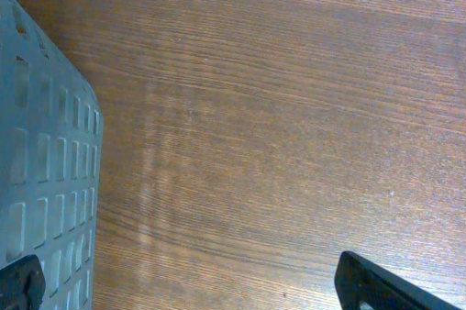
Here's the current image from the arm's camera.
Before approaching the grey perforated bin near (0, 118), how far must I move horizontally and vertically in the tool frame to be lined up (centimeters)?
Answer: left 8.4 cm, up 3.3 cm
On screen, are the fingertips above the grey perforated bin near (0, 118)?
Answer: no
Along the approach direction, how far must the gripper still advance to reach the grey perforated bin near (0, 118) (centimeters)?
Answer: 5.5 cm
